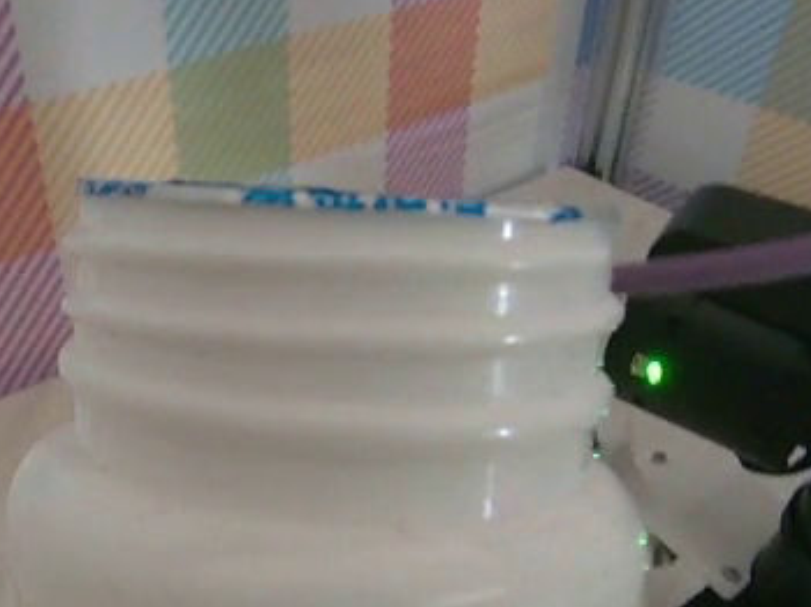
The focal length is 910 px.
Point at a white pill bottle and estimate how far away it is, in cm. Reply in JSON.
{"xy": [330, 561], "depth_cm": 5.2}
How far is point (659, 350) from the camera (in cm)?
26.3
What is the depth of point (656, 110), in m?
0.784
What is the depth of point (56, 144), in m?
0.513
